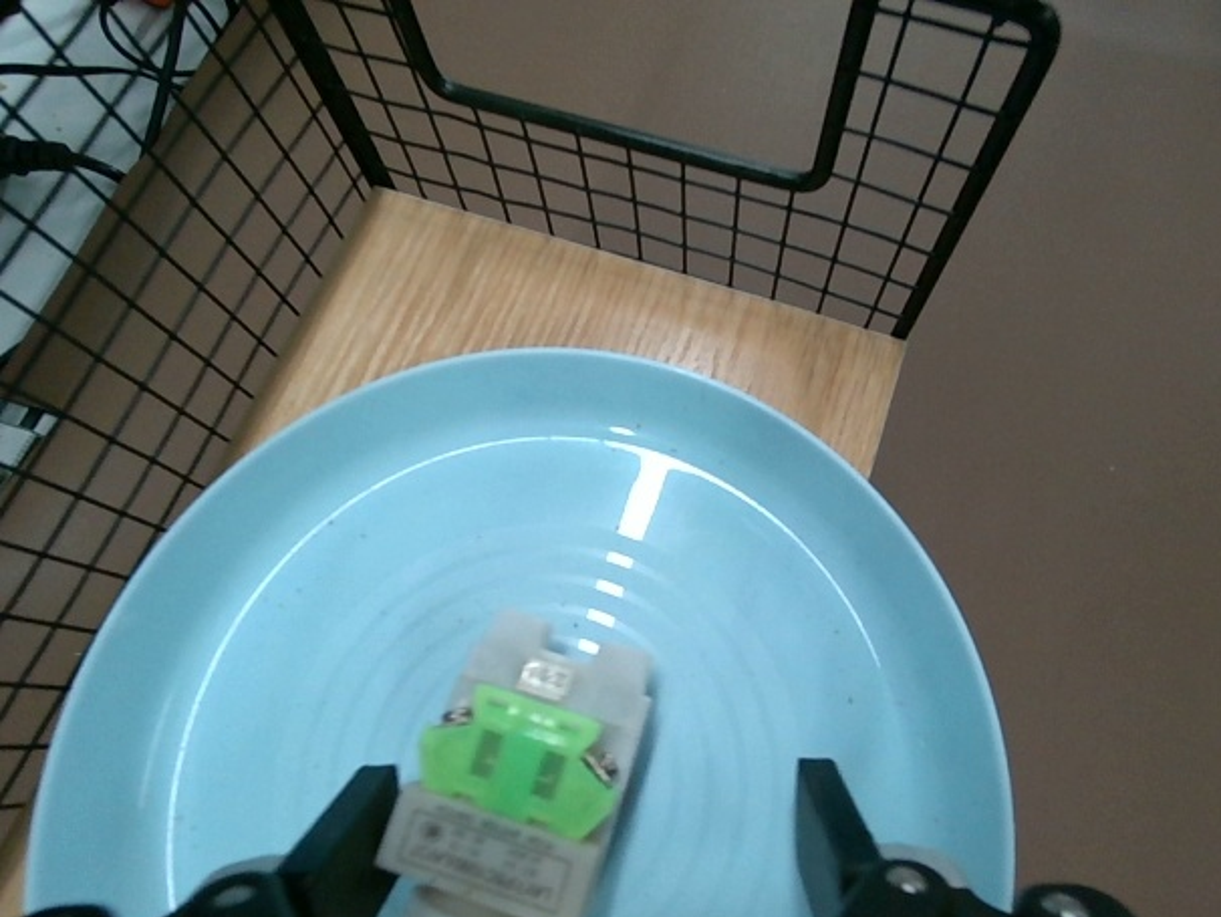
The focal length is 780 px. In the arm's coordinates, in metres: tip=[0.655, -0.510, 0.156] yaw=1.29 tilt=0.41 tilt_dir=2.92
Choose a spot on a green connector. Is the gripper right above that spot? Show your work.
Green connector: pixel (522, 787)
Going straight down, the gripper lands at: (602, 787)
Offset right in the picture ≈ -0.013 m
Offset up in the picture ≈ 0.001 m
Picture right, in the arm's axes = (cos(yaw), sin(yaw)) = (cos(1.29), sin(1.29)) = (0.277, 0.961)
Picture up, in the arm's axes = (-sin(yaw), cos(yaw)) = (-0.961, 0.277)
Move = offset right × picture right + offset up × picture up = -0.013 × (0.277, 0.961) + 0.001 × (-0.961, 0.277) = (-0.005, -0.012) m
New position = tip + move = (0.655, -0.510) + (-0.005, -0.012) = (0.650, -0.522) m
Distance to move = √((-0.005)² + (-0.012)²) = 0.013 m
Lined up (within 0.02 m)? 0.013 < 0.02, so yes
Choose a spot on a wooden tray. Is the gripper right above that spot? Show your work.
Wooden tray: pixel (607, 315)
Going straight down, the gripper lands at: (602, 787)
Offset right in the picture ≈ 0.001 m
Offset up in the picture ≈ 0.115 m
Picture right, in the arm's axes = (cos(yaw), sin(yaw)) = (cos(1.29), sin(1.29)) = (0.277, 0.961)
Picture up, in the arm's axes = (-sin(yaw), cos(yaw)) = (-0.961, 0.277)
Move = offset right × picture right + offset up × picture up = 0.001 × (0.277, 0.961) + 0.115 × (-0.961, 0.277) = (-0.110, 0.033) m
New position = tip + move = (0.655, -0.510) + (-0.110, 0.033) = (0.545, -0.477) m
Distance to move = √((-0.110)² + 0.033²) = 0.115 m
Lined up (within 0.02 m)? 0.115 ≥ 0.02, so no
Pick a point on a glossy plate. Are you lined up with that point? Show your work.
Glossy plate: pixel (804, 585)
Going straight down, the gripper lands at: (602, 787)
Offset right in the picture ≈ 0.045 m
Offset up in the picture ≈ 0.041 m
Picture right, in the arm's axes = (cos(yaw), sin(yaw)) = (cos(1.29), sin(1.29)) = (0.277, 0.961)
Picture up, in the arm's axes = (-sin(yaw), cos(yaw)) = (-0.961, 0.277)
Move = offset right × picture right + offset up × picture up = 0.045 × (0.277, 0.961) + 0.041 × (-0.961, 0.277) = (-0.027, 0.055) m
New position = tip + move = (0.655, -0.510) + (-0.027, 0.055) = (0.628, -0.455) m
Distance to move = √((-0.027)² + 0.055²) = 0.061 m
Lined up (within 0.02 m)? 0.061 ≥ 0.02, so no
